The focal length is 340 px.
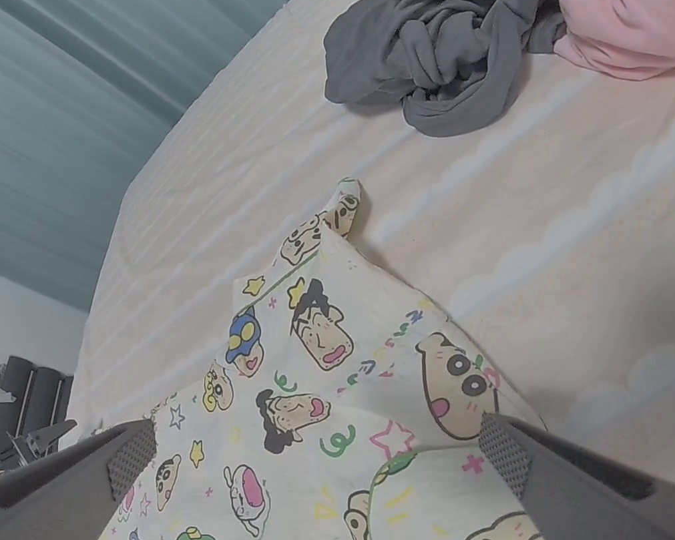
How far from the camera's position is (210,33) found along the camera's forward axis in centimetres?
107.3

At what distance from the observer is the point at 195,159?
654 millimetres

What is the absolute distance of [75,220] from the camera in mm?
1533

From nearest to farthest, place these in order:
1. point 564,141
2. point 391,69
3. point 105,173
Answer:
point 564,141, point 391,69, point 105,173

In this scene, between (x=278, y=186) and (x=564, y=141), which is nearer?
(x=564, y=141)

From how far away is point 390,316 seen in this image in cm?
19.0

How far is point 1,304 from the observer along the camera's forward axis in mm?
1550

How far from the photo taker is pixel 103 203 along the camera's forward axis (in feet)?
4.955

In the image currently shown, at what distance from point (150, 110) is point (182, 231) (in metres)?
1.085

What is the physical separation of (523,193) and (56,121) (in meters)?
1.724

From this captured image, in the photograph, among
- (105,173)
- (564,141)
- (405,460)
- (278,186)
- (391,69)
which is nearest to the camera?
(405,460)

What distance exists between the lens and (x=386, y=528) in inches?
5.23

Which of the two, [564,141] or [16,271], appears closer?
[564,141]

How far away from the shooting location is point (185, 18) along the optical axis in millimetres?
1007

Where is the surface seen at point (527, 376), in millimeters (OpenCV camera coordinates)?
(85, 48, 142)

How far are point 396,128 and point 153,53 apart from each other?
1.300 meters

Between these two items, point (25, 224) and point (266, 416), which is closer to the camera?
point (266, 416)

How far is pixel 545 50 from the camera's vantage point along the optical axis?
0.196 m

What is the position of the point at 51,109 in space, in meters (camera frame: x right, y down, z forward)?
(-1.203, -0.674, 1.089)

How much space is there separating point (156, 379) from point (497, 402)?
36.3 centimetres

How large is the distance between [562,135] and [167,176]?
813 millimetres

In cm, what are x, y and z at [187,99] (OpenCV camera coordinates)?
(-60.9, -69.7, 124.4)

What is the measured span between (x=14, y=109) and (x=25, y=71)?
0.197m
